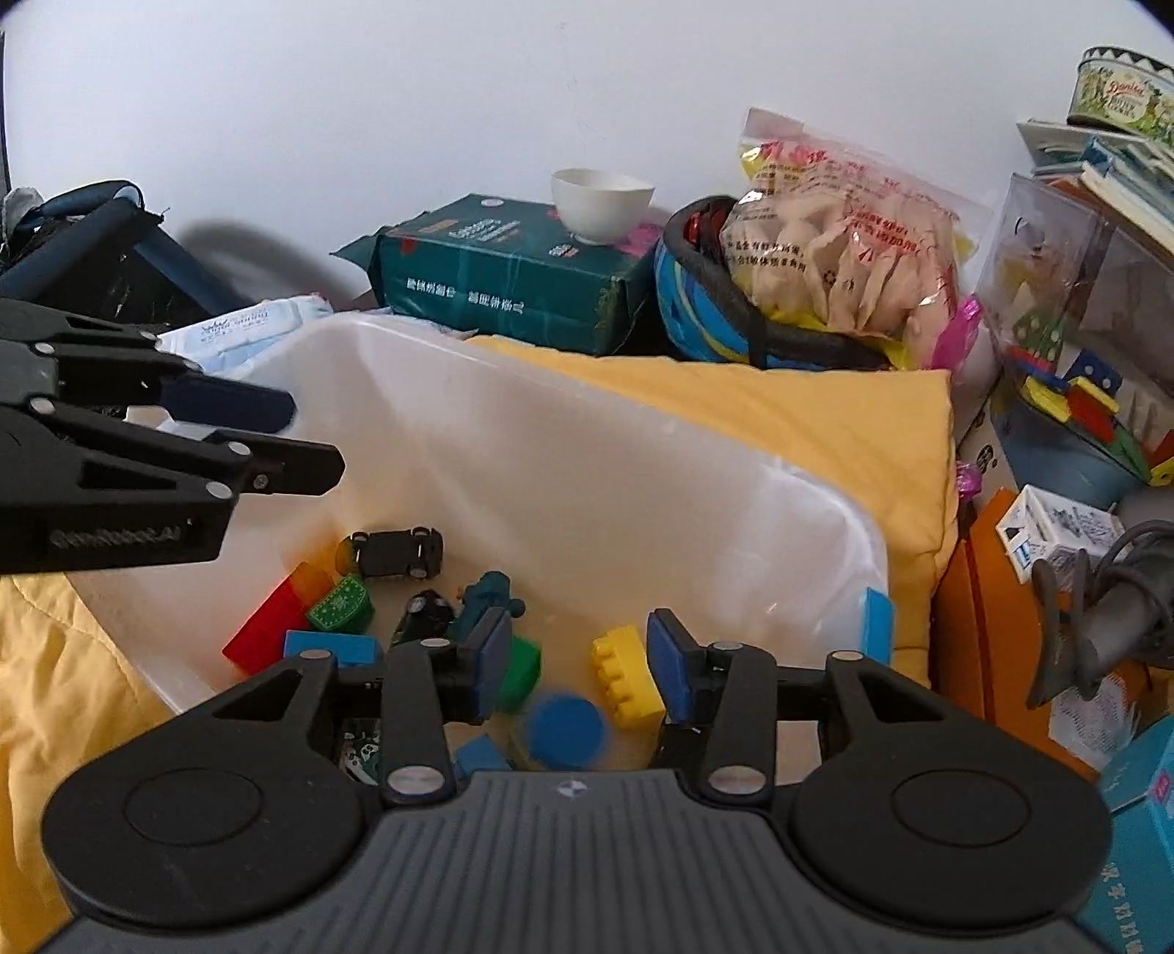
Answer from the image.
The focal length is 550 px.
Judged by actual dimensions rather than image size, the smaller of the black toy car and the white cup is the black toy car.
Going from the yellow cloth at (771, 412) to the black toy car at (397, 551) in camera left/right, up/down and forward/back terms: 22.4 centimetres to the left, 8.4 centimetres down and 7.1 centimetres back.
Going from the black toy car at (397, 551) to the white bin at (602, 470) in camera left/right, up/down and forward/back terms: 10.5 centimetres to the right, 4.0 centimetres up and 5.5 centimetres back.
